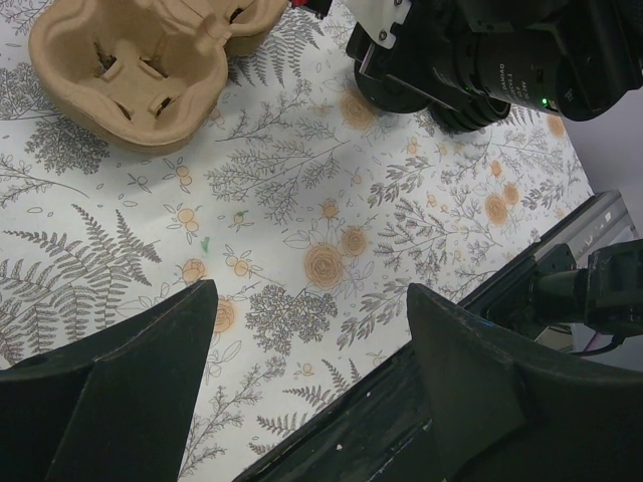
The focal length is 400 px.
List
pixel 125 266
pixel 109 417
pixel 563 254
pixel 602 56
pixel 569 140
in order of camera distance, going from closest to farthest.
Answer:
pixel 109 417 → pixel 602 56 → pixel 125 266 → pixel 563 254 → pixel 569 140

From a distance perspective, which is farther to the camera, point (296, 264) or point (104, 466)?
point (296, 264)

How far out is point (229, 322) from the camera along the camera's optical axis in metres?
0.314

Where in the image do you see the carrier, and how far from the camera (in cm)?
(131, 71), 28.9 cm

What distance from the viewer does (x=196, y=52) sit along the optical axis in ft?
0.925

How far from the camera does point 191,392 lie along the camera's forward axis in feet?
0.401

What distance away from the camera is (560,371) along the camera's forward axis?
0.225ft

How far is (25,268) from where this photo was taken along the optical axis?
0.846 feet

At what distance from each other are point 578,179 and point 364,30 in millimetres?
511

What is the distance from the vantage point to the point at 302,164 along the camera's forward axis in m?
0.371

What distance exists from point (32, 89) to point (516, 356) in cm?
34.0

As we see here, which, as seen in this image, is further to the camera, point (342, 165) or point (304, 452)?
point (342, 165)

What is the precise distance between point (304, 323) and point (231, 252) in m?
0.089

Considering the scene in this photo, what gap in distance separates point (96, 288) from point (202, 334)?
18.1 centimetres

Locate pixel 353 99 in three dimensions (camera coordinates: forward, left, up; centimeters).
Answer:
(41.3, -4.1, 15.2)

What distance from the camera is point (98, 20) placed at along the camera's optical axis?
254 mm

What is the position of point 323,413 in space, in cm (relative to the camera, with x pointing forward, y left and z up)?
(33.8, -0.8, -14.5)

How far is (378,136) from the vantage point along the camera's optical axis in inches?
16.57
